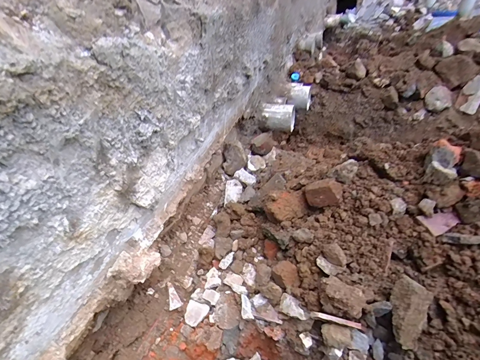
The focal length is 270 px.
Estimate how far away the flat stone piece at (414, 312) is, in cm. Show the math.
Endpoints: (420, 284), (402, 348)
Physical span ≈ 12.1 cm
Span in the image = √((420 − 402)² + (348 − 284)²) = 66 px
Distance from the camera = focal length × physical span ÷ span in the image = 270 × 12.1 ÷ 66 = 49.5 cm
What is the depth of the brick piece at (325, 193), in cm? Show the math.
Endpoints: (304, 191), (342, 191)
Physical span ≈ 8.9 cm
Span in the image = 342 − 304 = 38 px
Distance from the camera = focal length × physical span ÷ span in the image = 270 × 8.9 ÷ 38 = 63.2 cm
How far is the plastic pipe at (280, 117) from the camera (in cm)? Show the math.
Endpoints: (260, 118), (295, 118)
Physical span ≈ 15.2 cm
Span in the image = 295 − 260 = 35 px
Distance from the camera = focal length × physical span ÷ span in the image = 270 × 15.2 ÷ 35 = 117.3 cm
